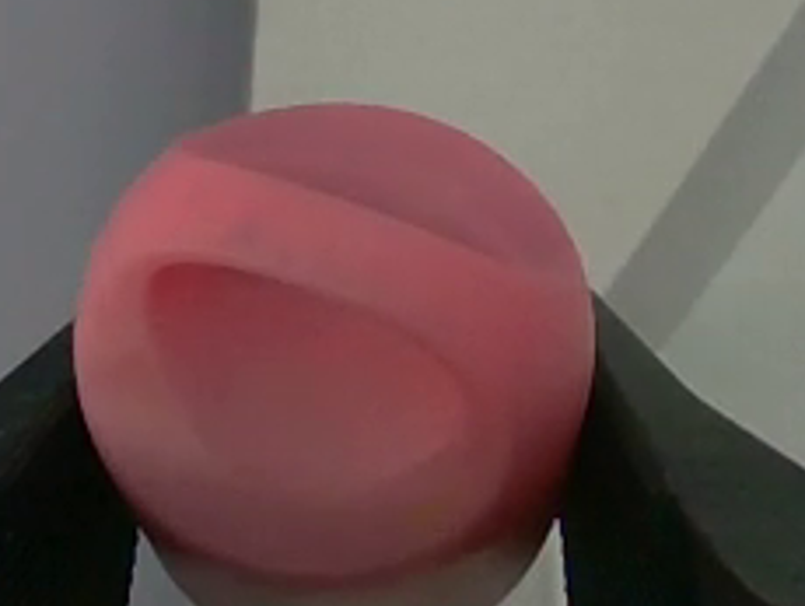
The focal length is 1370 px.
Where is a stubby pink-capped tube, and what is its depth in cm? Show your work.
Position in the image: (334, 334)
Edges: (81, 399), (562, 475)
Span in the image = √((562 − 81)² + (475 − 399)²) = 487 px
Physical span ≈ 3.9 cm
Depth = focal length × physical span ÷ span in the image = 1370 × 3.9 ÷ 487 = 11.0 cm
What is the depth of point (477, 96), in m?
0.380
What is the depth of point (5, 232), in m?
0.430
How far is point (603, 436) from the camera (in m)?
0.107
